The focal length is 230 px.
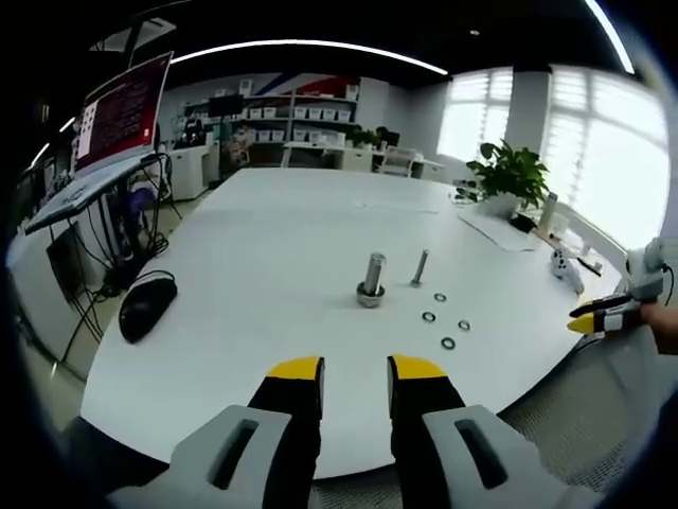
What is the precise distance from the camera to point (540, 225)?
86.2 cm

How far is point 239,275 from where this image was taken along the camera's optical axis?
304 mm

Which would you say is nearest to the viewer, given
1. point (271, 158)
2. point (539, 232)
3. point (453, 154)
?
point (539, 232)

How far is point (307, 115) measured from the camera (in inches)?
168.88

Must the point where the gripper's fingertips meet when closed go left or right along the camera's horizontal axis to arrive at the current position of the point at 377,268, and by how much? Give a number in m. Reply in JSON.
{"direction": "right", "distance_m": 0.034}

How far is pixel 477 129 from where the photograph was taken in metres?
2.675

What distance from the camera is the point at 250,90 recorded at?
3.855m

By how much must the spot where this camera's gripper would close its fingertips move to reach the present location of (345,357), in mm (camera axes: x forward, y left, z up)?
(92, 3, -53)

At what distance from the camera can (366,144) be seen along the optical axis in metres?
3.205

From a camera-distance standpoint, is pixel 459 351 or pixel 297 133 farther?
pixel 297 133

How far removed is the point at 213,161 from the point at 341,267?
12.939ft

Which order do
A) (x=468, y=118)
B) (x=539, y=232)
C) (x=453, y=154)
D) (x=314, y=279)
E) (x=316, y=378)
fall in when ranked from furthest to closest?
(x=453, y=154) → (x=468, y=118) → (x=539, y=232) → (x=314, y=279) → (x=316, y=378)

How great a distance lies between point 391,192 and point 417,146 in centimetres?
448.9

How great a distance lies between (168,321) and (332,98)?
219.22 inches

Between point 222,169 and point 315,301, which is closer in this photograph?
point 315,301

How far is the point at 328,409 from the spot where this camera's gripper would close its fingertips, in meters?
0.094

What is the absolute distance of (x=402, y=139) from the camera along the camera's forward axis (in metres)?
4.915

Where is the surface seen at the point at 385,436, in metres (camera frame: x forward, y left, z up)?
(0.145, -0.029, -0.153)

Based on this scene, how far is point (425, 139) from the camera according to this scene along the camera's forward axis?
163.64 inches

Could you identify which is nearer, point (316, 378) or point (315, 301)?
point (316, 378)

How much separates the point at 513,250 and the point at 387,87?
562.4 cm

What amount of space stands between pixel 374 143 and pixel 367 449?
146.35 inches

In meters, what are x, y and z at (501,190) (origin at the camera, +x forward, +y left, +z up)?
(0.797, -0.667, 0.300)

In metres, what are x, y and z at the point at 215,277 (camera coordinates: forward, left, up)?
(0.290, 0.203, -0.029)

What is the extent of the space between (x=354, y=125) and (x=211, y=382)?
17.871 ft

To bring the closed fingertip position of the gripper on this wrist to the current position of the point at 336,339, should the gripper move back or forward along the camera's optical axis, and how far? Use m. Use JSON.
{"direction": "forward", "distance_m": 0.112}

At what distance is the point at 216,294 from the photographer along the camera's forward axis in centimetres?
26.3
